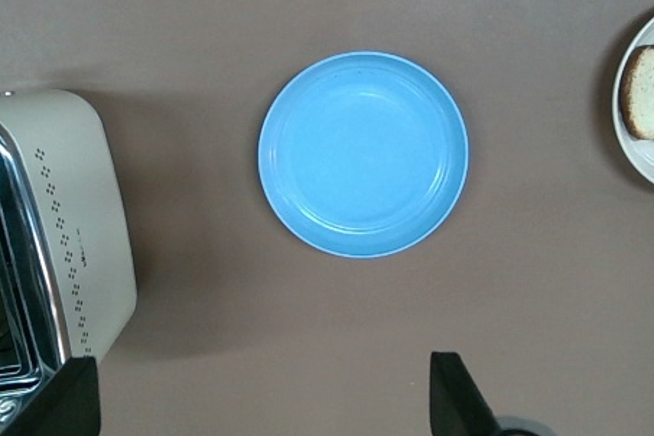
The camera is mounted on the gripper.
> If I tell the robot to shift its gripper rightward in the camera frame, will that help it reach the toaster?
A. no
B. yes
A. no
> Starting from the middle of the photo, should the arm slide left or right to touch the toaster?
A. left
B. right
A. left
